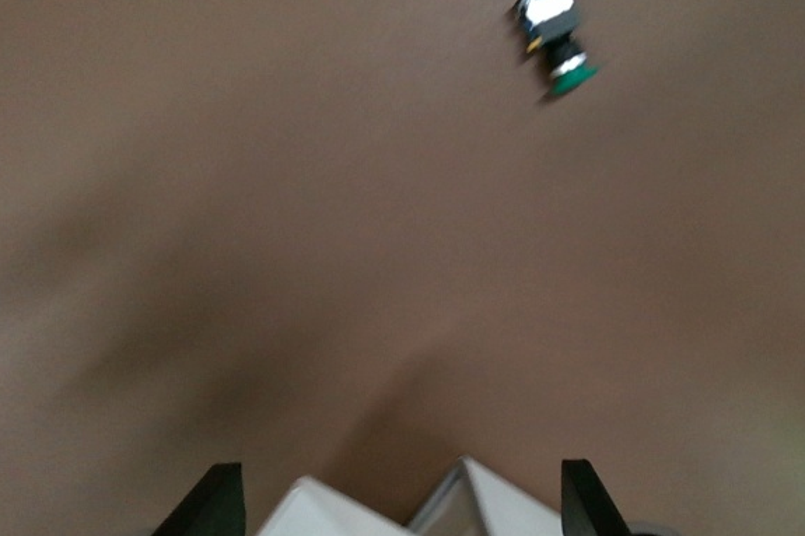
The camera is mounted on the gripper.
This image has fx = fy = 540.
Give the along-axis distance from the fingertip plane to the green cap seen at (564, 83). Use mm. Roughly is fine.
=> Roughly 278 millimeters.
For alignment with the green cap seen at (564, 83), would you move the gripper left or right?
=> Should be right.
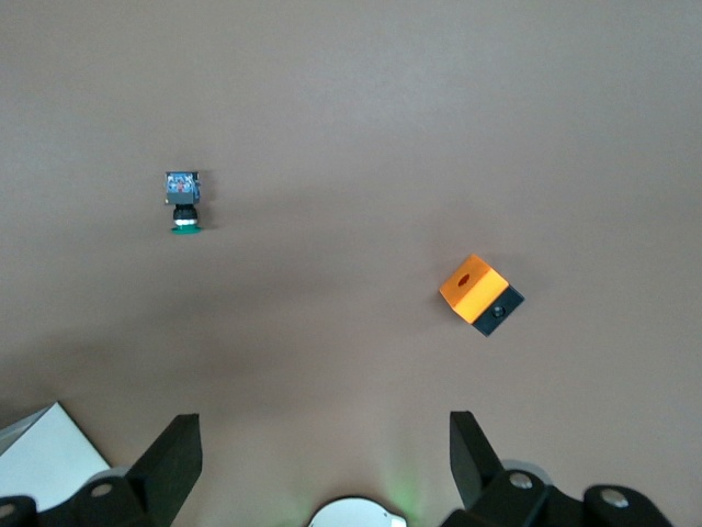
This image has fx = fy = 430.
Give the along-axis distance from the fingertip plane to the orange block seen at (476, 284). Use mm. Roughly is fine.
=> Roughly 375 millimeters.
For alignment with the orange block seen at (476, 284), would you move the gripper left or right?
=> Should be right.
